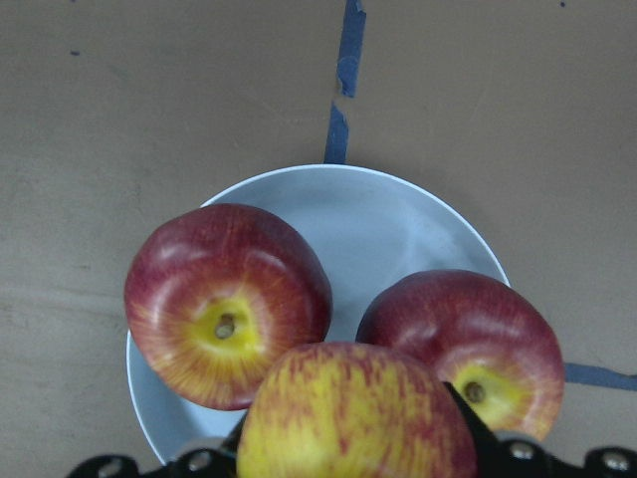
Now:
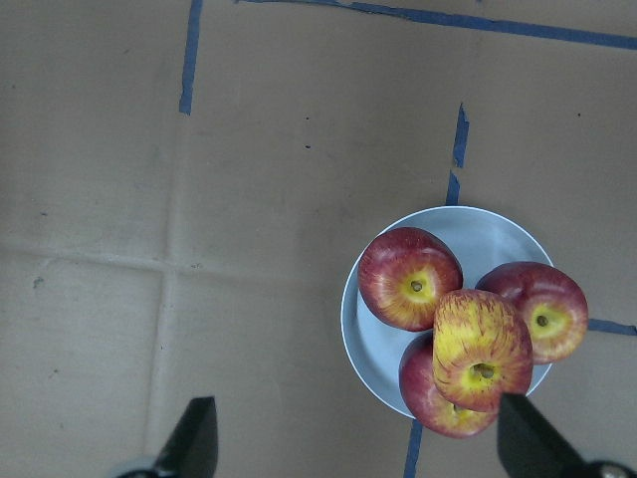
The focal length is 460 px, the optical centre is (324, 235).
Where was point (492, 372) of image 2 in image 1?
out of view
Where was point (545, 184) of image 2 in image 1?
[500, 131]
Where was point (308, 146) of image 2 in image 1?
[75, 53]
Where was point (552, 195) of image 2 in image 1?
[511, 151]
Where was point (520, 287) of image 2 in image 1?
[431, 327]
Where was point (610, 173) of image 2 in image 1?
[613, 114]
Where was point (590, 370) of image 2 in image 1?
[563, 446]
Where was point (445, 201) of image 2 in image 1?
[323, 157]
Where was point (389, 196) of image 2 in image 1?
[224, 147]
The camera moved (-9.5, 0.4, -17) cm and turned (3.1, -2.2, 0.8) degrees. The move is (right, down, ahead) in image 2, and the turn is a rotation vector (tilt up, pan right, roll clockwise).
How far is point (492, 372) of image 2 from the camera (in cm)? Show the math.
Match in image 1: out of view, so can't triangulate
Depth ≈ 27.7 cm
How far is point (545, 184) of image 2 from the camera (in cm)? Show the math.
Match in image 1: (500, 131)
Lens distortion: small
Corrected for the turn = (500, 131) rotated by (-3.1, 2.2, -0.8) degrees = (517, 153)
Parallax in y = 153 - 184 = -31 px
Pixels from centre = 153 - 235 = -82 px
Depth = (focal length * move down - pixels from centre * move ahead) / parallax = (460 * 0.4 - (-82) * (-17)) / (-31) = (184 - 1394) / (-31) = -1210 / (-31) = 39.0 cm
